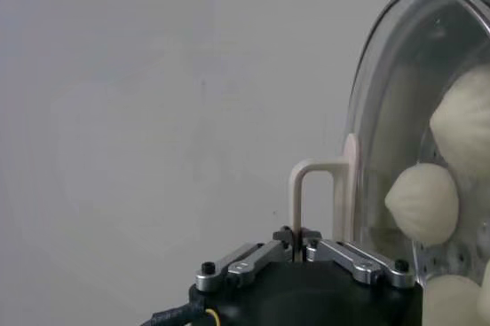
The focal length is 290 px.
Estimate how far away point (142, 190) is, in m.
0.534
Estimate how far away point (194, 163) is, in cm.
52.9
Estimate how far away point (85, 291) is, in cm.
55.3
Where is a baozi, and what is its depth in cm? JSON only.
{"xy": [421, 200], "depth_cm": 26.2}
